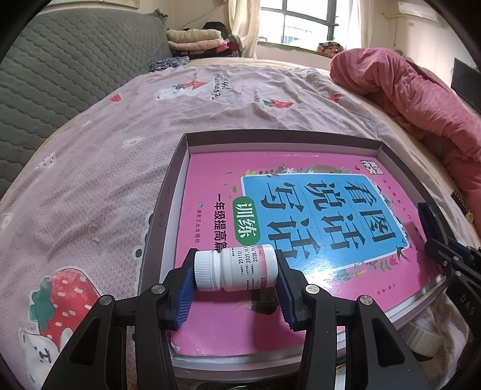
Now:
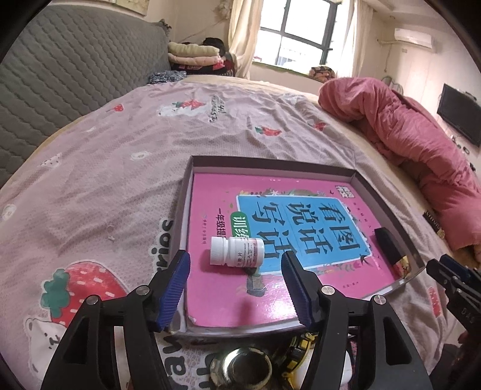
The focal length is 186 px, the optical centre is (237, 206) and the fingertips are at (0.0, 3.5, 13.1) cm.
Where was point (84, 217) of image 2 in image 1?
[69, 218]
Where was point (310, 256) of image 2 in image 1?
[338, 253]
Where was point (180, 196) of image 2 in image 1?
[164, 183]
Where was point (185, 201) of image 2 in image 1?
[175, 188]
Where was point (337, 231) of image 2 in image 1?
[368, 217]
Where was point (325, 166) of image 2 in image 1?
[348, 137]
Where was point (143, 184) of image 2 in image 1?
[132, 172]
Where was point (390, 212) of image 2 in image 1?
[424, 191]
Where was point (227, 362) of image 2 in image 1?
out of view
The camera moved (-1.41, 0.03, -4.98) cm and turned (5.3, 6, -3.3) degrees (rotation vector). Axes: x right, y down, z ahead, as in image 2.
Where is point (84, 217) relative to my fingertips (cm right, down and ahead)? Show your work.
Match in image 1: (69, 218)
Lens distortion: too large to triangulate
Depth by eye: about 17.1 cm
Right of the camera: about -18.8 cm
Down from the camera: about 1.4 cm
Offset = (right, down, depth) - fingertips = (-18.8, 1.4, 17.1) - (0.0, 3.5, 13.1) = (-18.8, -2.1, 4.0) cm
Between the fingers? no
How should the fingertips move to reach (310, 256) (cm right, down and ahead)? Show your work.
Match in image 1: (338, 253)
Lens distortion: significant, but it mostly cancels in the depth
Corrected for the turn = (338, 253) rotated by (-5.3, -6, 3.3) degrees = (313, 274)
Parallax in y = 274 - 256 = 18 px
Pixels from centre = 274 - 206 = 68 px
Depth = (focal length * move down - pixels from centre * move ahead) / parallax = (186 * 0.03 - 68 * (-4.98)) / 18 = (5.58 - (-338.64)) / 18 = 344.22 / 18 = 19.1 cm
Right of the camera: about 8.2 cm
Down from the camera: about 5.7 cm
Offset = (right, down, depth) - fingertips = (8.2, 5.7, 19.1) - (0.0, 3.5, 13.1) = (8.2, 2.2, 6.0) cm
Between the fingers? no
